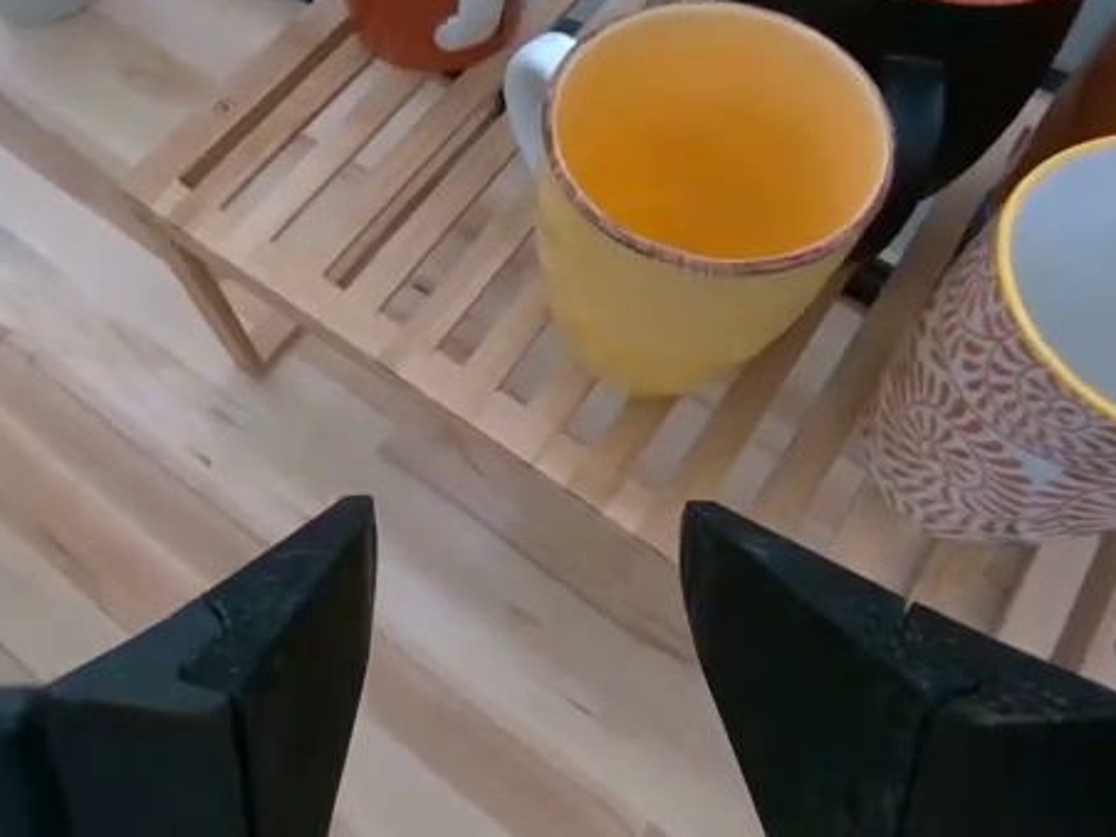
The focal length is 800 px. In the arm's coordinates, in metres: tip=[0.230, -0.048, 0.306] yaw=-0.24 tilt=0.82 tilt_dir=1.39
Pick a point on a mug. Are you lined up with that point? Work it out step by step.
Mug: pixel (1055, 412)
Where the gripper would land if it went straight down: (521, 718)
Error right in the picture ≈ 0.117 m
Error up in the picture ≈ 0.042 m
Picture right, in the arm's axes = (cos(yaw), sin(yaw)) = (cos(-0.24), sin(-0.24)) = (0.971, -0.238)
Picture up, in the arm's axes = (-sin(yaw), cos(yaw)) = (0.238, 0.971)
Move = error right × picture right + error up × picture up = 0.117 × (0.971, -0.238) + 0.042 × (0.238, 0.971) = (0.124, 0.013) m
New position = tip + move = (0.230, -0.048) + (0.124, 0.013) = (0.354, -0.035) m
Length of the move = √(0.124² + 0.013²) = 0.125 m
Lined up (within 0.02 m)? 0.125 ≥ 0.02, so no
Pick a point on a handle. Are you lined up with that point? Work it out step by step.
Handle: pixel (466, 28)
Where the gripper would land if it went straight down: (521, 718)
Error right in the picture ≈ -0.014 m
Error up in the picture ≈ 0.221 m
Picture right, in the arm's axes = (cos(yaw), sin(yaw)) = (cos(-0.24), sin(-0.24)) = (0.971, -0.238)
Picture up, in the arm's axes = (-sin(yaw), cos(yaw)) = (0.238, 0.971)
Move = error right × picture right + error up × picture up = -0.014 × (0.971, -0.238) + 0.221 × (0.238, 0.971) = (0.039, 0.218) m
New position = tip + move = (0.230, -0.048) + (0.039, 0.218) = (0.269, 0.170) m
Length of the move = √(0.039² + 0.218²) = 0.221 m
Lined up (within 0.02 m)? 0.221 ≥ 0.02, so no
